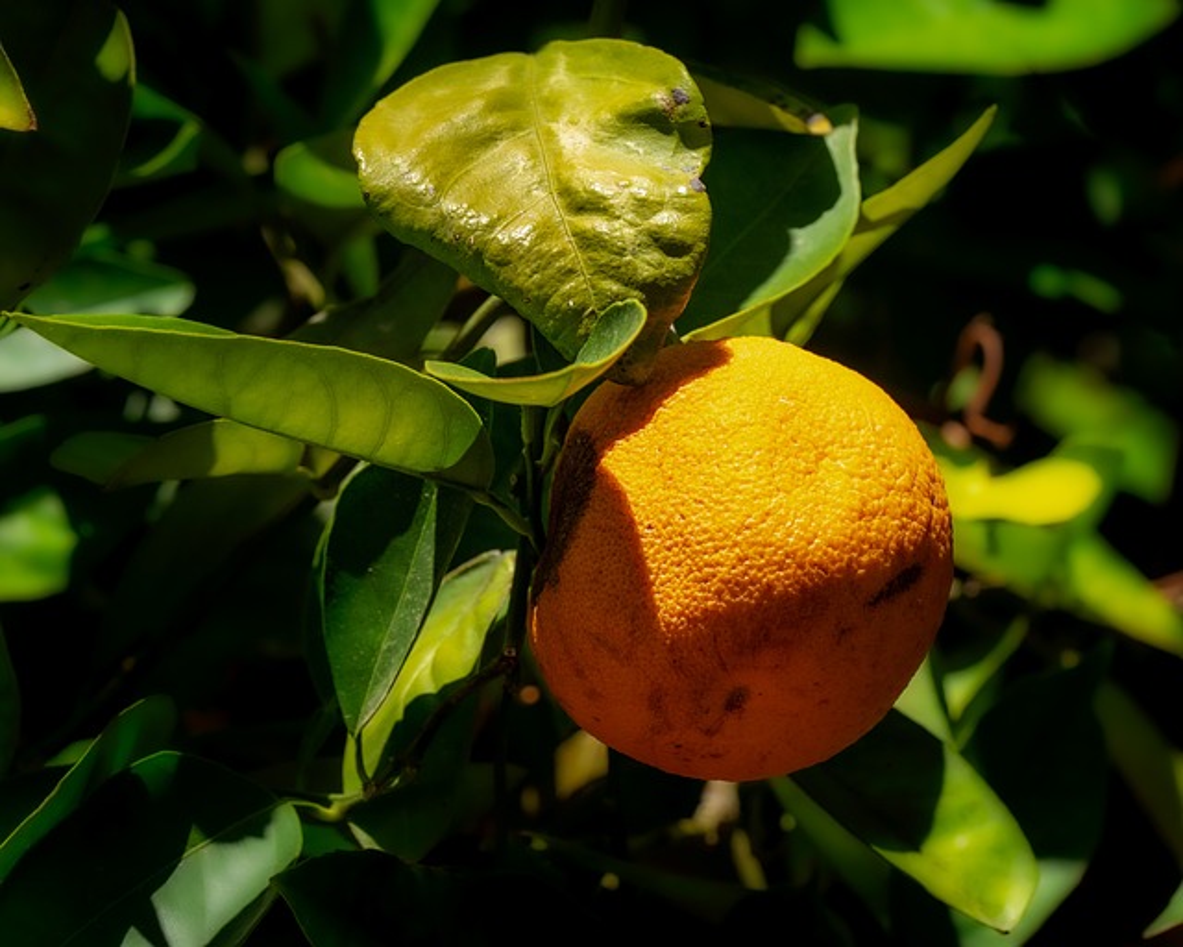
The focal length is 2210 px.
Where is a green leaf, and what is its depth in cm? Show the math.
Location: (289, 389)
Opposite edges: (15, 315), (488, 448)
Size in the image = sqrt((488 - 15)^2 + (448 - 315)^2) = 491 px
Real size ≈ 8.2 cm
Depth = focal length * real size / size in the image = 2210 * 8.2 / 491 = 36.9 cm
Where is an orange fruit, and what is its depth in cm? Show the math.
Location: (738, 559)
Opposite edges: (646, 762), (834, 363)
Size in the image = sqrt((834 - 646)^2 + (762 - 363)^2) = 441 px
Real size ≈ 7.4 cm
Depth = focal length * real size / size in the image = 2210 * 7.4 / 441 = 37.1 cm
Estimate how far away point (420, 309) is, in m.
0.47
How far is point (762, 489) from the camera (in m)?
0.36
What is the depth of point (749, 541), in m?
0.36
